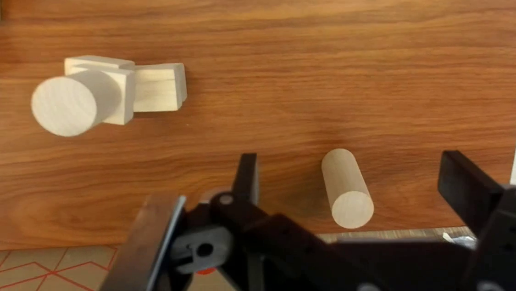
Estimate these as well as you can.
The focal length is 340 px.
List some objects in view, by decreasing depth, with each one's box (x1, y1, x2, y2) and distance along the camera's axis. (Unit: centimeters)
wooden cylinder: [322, 148, 374, 228], 24.9 cm
wooden rectangular block: [134, 63, 187, 112], 23.2 cm
wooden rectangular block: [64, 56, 135, 75], 19.5 cm
wooden rectangular block: [72, 64, 136, 125], 18.8 cm
wooden cylinder: [31, 70, 122, 137], 15.9 cm

